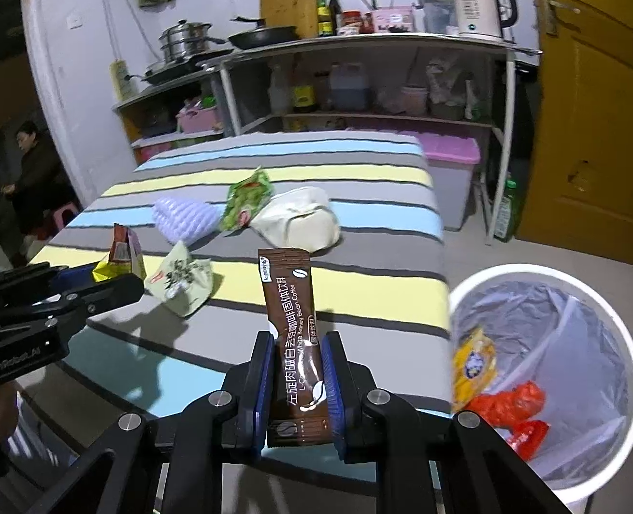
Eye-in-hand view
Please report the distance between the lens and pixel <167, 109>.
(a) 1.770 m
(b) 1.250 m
(b) 1.250 m
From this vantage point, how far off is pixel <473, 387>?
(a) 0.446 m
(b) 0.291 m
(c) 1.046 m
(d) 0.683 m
(b) 0.291 m
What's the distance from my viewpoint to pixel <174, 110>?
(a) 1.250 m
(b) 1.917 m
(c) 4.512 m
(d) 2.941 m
(a) 1.250 m
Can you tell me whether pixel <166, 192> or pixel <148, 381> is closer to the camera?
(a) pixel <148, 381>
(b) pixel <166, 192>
(a) pixel <148, 381>
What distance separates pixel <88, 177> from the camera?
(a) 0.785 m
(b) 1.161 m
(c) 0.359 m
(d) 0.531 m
(b) 1.161 m
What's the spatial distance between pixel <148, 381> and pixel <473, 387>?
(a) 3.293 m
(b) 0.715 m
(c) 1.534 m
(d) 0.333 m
(d) 0.333 m
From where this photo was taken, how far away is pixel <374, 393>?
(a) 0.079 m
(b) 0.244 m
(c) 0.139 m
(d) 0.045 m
(a) 0.079 m
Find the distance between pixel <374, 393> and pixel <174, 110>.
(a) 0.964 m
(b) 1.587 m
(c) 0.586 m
(b) 1.587 m
